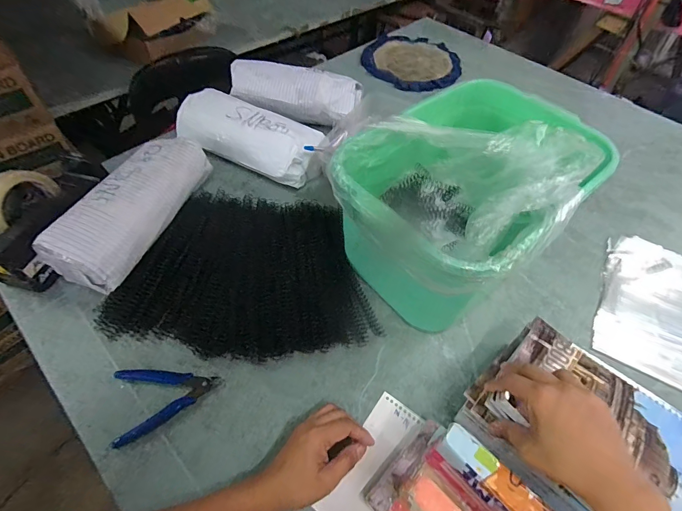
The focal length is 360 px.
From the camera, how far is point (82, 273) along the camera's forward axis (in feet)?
1.63

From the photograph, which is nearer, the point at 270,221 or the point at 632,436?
the point at 632,436

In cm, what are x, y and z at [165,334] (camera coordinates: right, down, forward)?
(-23.9, 10.8, 50.1)

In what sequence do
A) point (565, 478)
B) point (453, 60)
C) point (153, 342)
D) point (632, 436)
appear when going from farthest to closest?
point (453, 60) > point (153, 342) > point (632, 436) > point (565, 478)

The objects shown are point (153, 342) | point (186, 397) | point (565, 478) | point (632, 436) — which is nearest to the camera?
point (565, 478)

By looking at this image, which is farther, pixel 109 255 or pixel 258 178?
pixel 258 178

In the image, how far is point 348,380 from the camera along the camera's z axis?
18.29 inches

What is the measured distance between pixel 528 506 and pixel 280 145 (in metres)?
0.57

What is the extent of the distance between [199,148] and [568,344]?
59.9 cm

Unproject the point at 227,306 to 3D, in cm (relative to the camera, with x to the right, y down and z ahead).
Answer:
(-15.7, 7.1, 50.9)

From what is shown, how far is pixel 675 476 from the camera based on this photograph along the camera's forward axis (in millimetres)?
332

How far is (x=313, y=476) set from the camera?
356mm

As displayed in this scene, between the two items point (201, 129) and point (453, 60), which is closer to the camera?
point (201, 129)

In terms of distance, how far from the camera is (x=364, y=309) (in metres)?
0.52

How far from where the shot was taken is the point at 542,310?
0.53m

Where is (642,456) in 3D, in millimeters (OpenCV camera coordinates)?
(291, 194, 341)

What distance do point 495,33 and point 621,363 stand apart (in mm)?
2093

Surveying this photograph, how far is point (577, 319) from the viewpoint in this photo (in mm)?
524

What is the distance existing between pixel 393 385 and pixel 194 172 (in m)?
0.45

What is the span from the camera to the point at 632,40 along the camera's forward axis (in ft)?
4.84

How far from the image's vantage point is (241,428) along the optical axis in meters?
0.43

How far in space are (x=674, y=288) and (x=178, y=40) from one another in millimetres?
1501

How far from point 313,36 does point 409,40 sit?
2.232 ft
